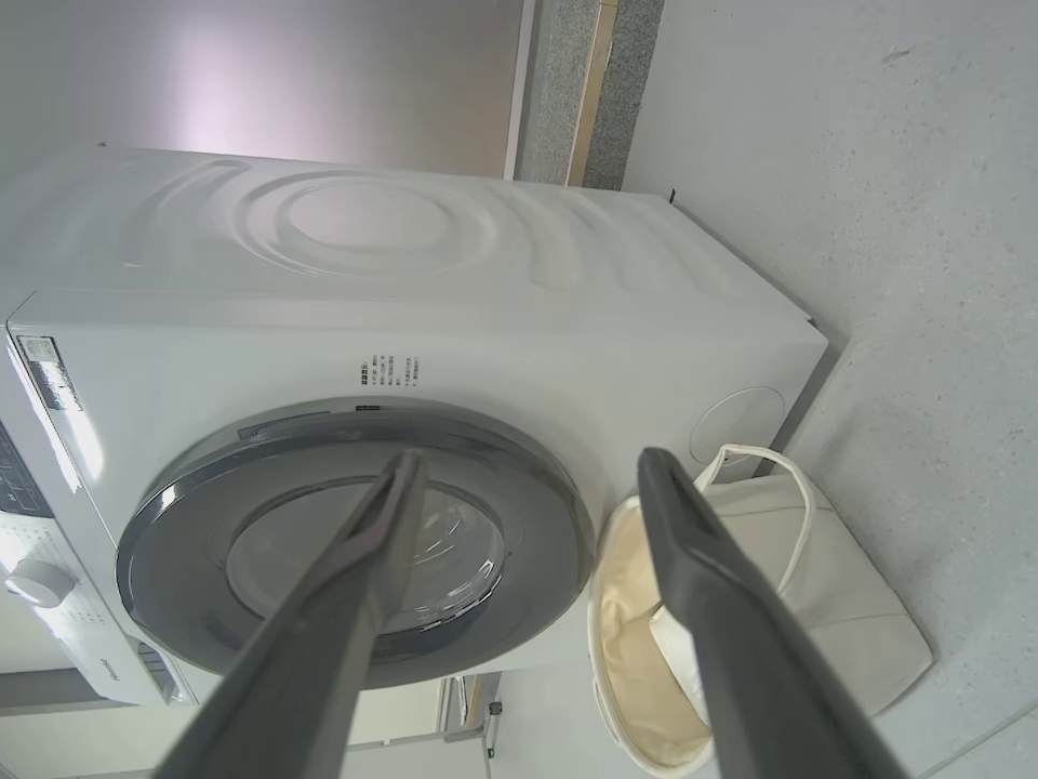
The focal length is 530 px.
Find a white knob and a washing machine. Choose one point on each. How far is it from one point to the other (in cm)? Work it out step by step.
White knob: at (38, 580), depth ≈ 50.7 cm
Washing machine: at (186, 328), depth ≈ 39.1 cm
Difference across the image ≈ 33.1 cm
Depth difference = 50.7 - 39.1 = 11.6 cm
Straight-line distance = √(difference across the image² + depth difference²) = √(33.1² + 11.6²) = 35.1 cm
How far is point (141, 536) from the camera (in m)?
0.457
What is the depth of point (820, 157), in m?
0.589
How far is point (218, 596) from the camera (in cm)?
58.4
